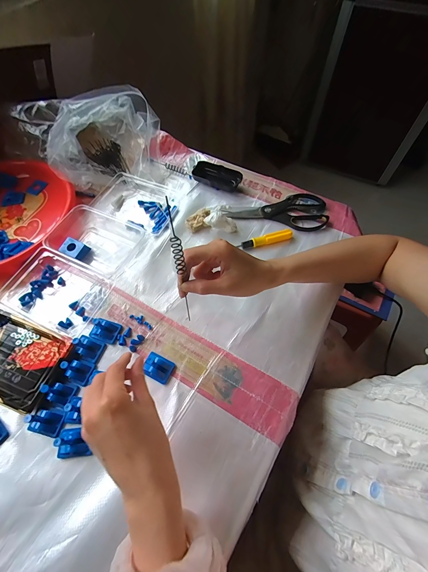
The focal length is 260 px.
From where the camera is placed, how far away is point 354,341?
0.85m

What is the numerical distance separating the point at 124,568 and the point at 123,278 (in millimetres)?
373

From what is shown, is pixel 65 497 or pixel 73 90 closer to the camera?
pixel 65 497

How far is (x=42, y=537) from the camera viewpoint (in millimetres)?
308

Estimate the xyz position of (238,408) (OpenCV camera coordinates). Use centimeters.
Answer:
(3.5, 17.2, 37.1)

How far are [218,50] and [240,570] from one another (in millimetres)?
1718

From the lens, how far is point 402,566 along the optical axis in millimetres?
227

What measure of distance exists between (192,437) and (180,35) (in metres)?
1.46

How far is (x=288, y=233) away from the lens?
0.51 meters

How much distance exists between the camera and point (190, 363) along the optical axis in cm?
40.3

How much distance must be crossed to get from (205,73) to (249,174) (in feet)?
3.22

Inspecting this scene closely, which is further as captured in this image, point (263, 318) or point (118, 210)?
point (118, 210)

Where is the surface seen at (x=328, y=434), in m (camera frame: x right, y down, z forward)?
(0.179, 0.232, 0.411)

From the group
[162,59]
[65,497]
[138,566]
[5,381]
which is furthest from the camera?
[162,59]

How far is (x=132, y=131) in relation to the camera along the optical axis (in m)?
0.58

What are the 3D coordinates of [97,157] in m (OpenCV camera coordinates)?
(-0.287, -0.316, 0.647)

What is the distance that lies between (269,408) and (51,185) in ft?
2.13

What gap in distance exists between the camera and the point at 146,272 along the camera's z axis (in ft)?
1.58

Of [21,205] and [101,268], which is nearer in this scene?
[101,268]

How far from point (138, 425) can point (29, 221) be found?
51.2cm

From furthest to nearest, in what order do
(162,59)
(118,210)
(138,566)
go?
(162,59)
(118,210)
(138,566)

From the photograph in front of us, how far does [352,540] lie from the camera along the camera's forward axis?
0.28m

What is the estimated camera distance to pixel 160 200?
1.892 ft
